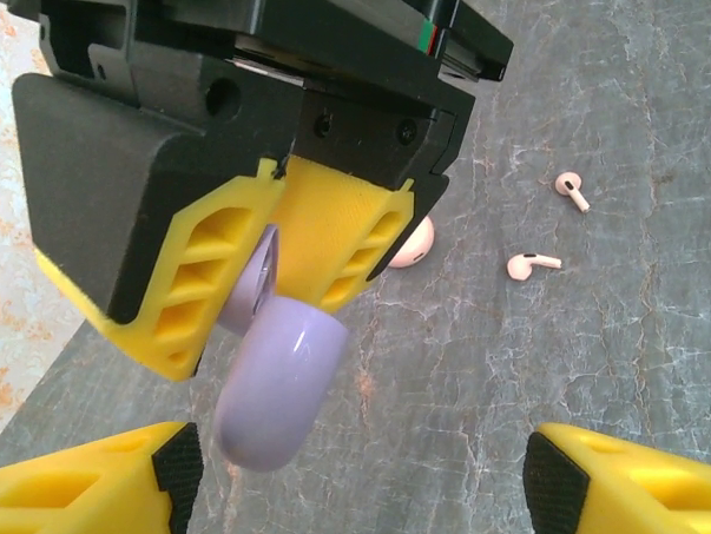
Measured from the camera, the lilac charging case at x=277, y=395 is 9.3 centimetres away.
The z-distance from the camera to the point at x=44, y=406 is 44.9 centimetres.
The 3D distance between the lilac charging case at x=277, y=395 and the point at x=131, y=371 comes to 38.4 centimetres.
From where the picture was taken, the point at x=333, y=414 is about 31.2 centimetres away.
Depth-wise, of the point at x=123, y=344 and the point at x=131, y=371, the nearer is the point at x=123, y=344.
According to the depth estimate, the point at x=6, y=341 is 44.5 centimetres from the camera.
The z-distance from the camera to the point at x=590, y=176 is 32.2 centimetres.
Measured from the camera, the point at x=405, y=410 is 29.2 centimetres away.
